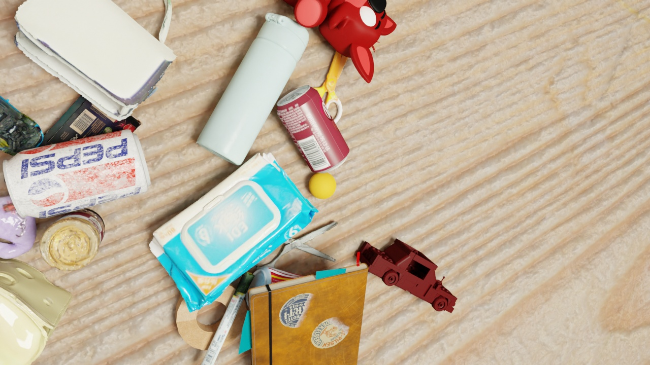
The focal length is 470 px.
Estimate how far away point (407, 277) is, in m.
0.695
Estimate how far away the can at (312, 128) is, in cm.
64.8
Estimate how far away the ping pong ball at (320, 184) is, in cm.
67.8
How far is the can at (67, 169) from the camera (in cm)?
53.2
